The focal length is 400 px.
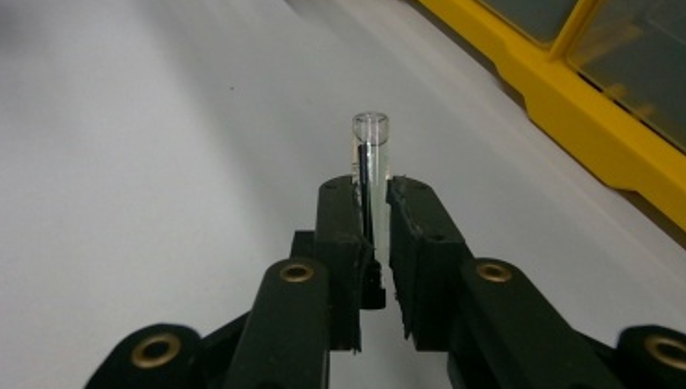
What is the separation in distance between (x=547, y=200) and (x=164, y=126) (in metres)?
0.18

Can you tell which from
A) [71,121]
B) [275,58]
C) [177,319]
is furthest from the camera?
[275,58]

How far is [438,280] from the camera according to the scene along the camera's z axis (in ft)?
0.25

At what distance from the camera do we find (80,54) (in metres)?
0.21

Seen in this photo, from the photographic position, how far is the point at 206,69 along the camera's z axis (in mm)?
212

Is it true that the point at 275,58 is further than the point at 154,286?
Yes

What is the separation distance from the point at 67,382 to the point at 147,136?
10.4cm

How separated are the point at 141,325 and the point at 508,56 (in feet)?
0.64

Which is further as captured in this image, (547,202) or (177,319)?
(547,202)

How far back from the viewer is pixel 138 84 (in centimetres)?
20.3

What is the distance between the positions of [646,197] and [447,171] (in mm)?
79

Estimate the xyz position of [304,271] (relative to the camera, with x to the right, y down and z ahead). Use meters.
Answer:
(-0.007, 0.013, 0.070)

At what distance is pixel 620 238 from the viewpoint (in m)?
0.17

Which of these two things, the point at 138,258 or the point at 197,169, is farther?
the point at 197,169

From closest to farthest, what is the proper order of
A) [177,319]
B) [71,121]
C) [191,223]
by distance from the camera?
[177,319], [191,223], [71,121]

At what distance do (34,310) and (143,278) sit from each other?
3.6 centimetres

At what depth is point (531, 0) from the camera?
0.19m

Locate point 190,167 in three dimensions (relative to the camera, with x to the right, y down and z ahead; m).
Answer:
(-0.067, -0.012, 0.176)

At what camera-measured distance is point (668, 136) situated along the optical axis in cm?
16.0

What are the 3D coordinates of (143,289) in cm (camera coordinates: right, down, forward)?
(-7.2, 3.4, 14.5)

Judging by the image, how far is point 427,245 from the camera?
74 mm

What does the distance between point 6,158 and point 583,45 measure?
10.15 inches

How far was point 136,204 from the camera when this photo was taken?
0.16m
